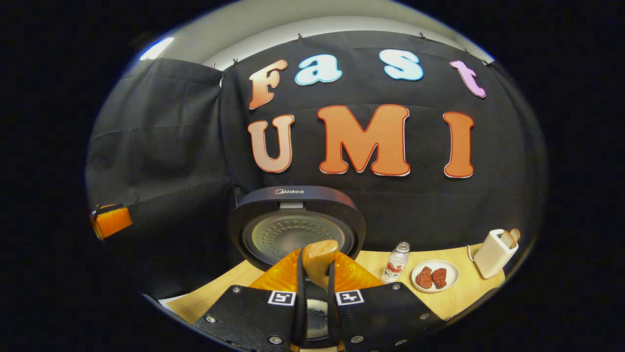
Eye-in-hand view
please estimate depth for the point at (413, 259)
Roughly is fine. Answer in a sentence. The camera sees the point at (413, 259) at a depth of 48 cm.
Give me the depth of the point at (382, 134). Roughly is fine. Answer in a sentence. In this image, the depth of the point at (382, 134) is roughly 55 cm.
The point at (398, 101) or the point at (220, 173), farther from camera? Answer in a sentence. Comparing how far the point at (398, 101) and the point at (220, 173) are from the camera, the farther is the point at (220, 173).
distance from camera to the point at (425, 150)? Roughly is fine. Answer in a sentence. The point at (425, 150) appears at a camera distance of 49 cm.
Is the point at (328, 209) more remote from the camera than the point at (249, 72)? nope
